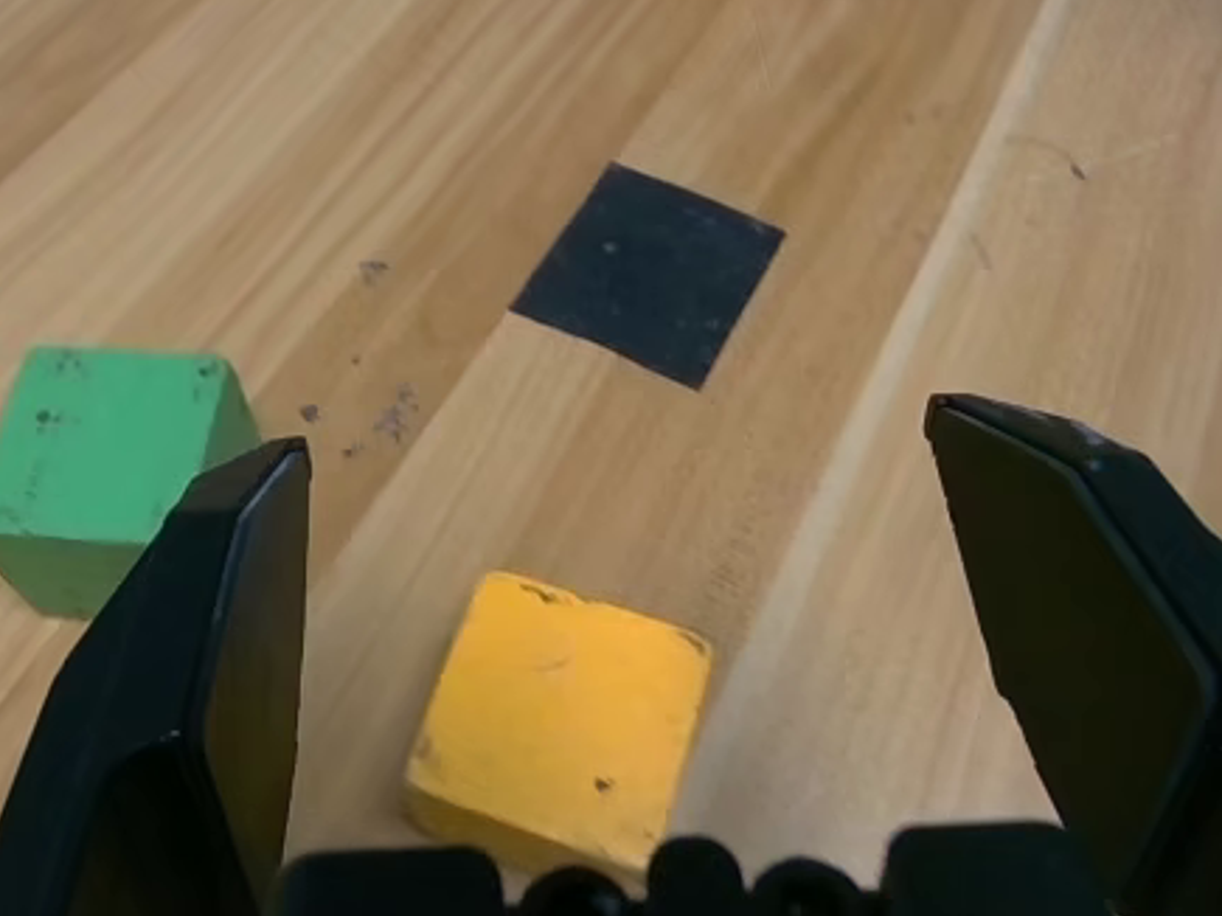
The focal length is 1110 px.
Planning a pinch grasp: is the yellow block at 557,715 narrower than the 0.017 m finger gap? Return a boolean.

False

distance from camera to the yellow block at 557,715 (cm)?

It's 16.9 cm away.

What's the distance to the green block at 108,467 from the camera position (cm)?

19.6 cm from the camera.

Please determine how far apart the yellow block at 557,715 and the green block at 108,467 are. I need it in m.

0.090 m or so.

